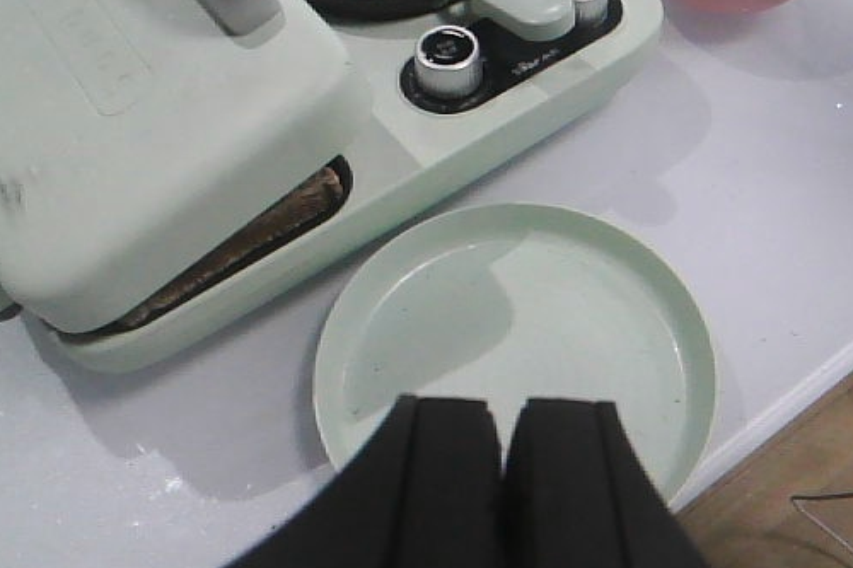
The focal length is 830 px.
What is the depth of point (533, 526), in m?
0.086
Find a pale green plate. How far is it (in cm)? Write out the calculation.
Pixel: (500, 306)
Opposite edges: (326, 324), (714, 364)
Size in pixels = √((714 - 326)² + (364 - 324)²) = 390 px
Physical size ≈ 18.3 cm
Depth = focal length · physical size / size in pixels = 830 · 18.3 / 390 = 38.9 cm
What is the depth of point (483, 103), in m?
0.418
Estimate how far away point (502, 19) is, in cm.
40.1
